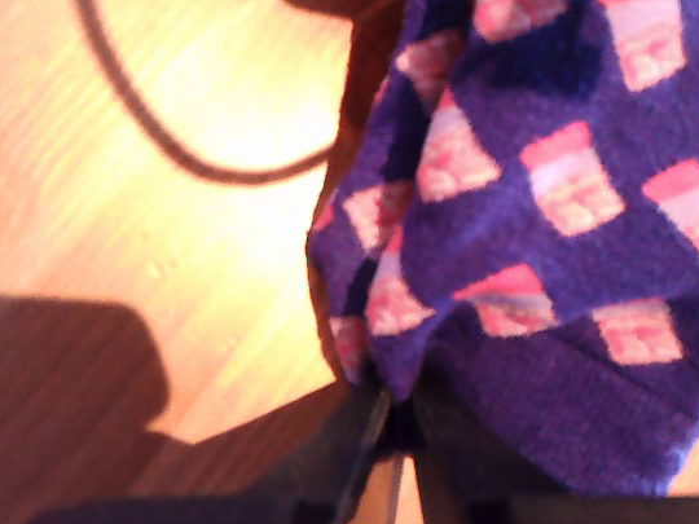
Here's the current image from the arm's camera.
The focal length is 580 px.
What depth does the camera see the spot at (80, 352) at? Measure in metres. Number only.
0.117
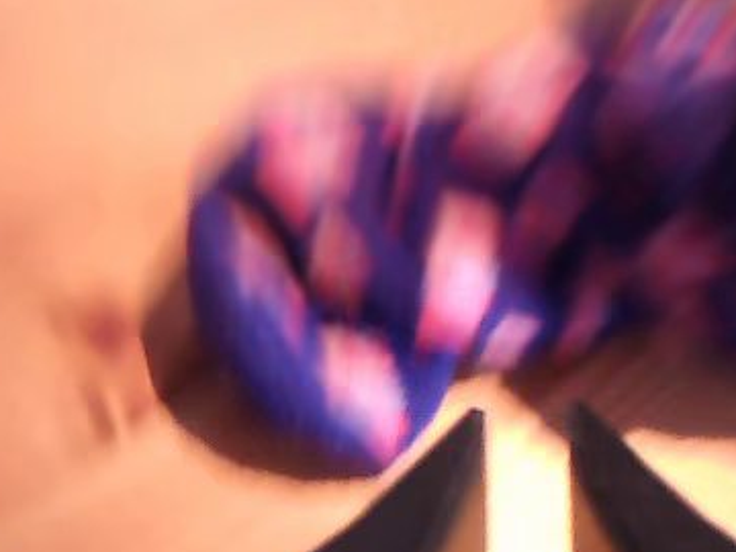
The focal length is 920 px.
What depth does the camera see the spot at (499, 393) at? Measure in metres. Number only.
0.203
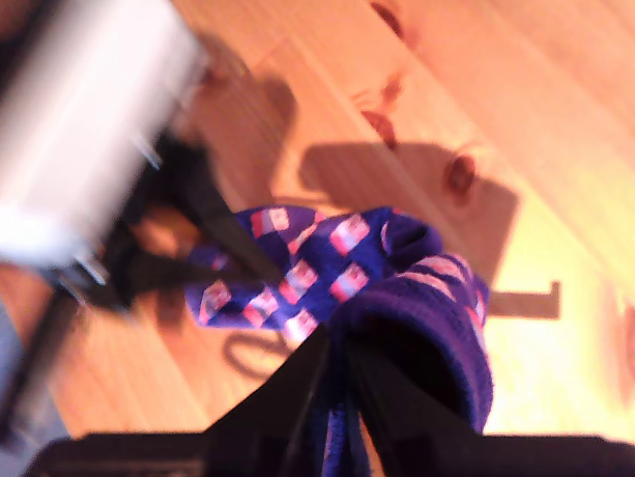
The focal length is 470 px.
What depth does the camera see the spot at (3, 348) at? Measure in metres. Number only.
0.325
